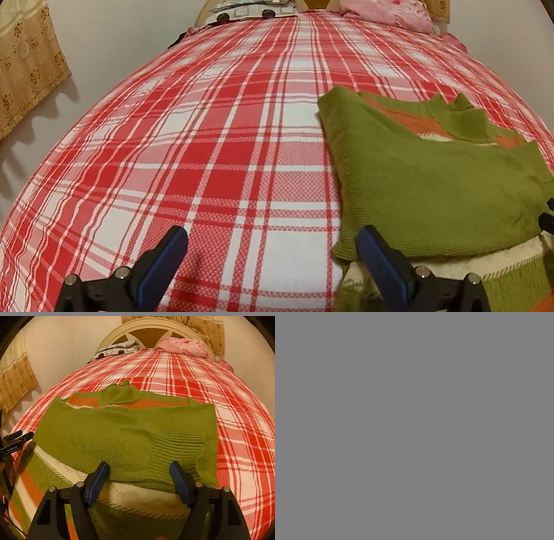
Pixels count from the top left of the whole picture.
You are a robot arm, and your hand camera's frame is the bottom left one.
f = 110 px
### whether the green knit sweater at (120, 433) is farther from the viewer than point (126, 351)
no

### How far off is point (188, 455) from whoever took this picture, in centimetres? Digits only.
10.5

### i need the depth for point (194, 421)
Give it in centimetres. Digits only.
14.5

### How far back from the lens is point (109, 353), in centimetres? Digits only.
100.1

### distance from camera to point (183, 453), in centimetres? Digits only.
10.8

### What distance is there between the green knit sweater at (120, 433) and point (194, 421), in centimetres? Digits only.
11.0

